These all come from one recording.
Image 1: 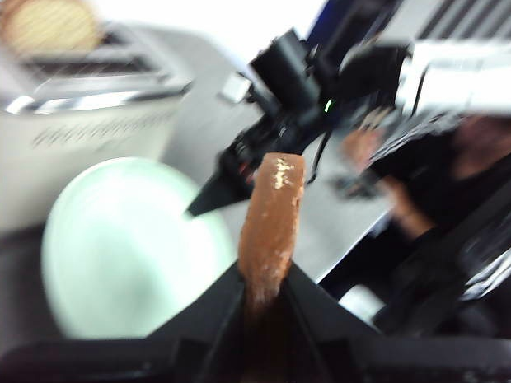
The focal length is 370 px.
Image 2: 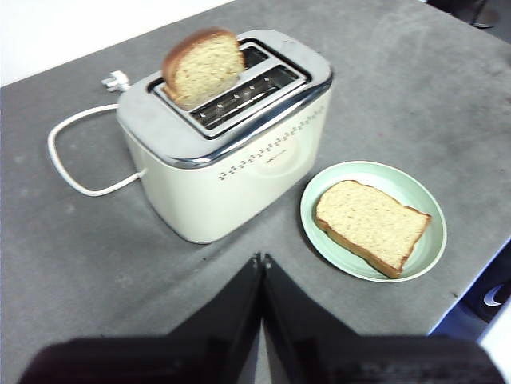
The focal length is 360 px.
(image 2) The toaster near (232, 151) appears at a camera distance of 0.369 meters.
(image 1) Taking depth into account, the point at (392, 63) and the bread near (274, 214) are 0.313 meters apart.
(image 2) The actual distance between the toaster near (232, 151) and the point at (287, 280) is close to 0.272 meters.
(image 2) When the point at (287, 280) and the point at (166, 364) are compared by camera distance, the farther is the point at (287, 280).
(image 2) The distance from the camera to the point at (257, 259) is 0.124 meters.
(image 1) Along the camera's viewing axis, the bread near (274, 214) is 0.111 meters out.
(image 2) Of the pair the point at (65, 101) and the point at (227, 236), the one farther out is the point at (65, 101).
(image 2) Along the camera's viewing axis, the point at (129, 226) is 0.517 meters out.
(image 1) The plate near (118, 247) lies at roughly 0.417 meters from the camera.
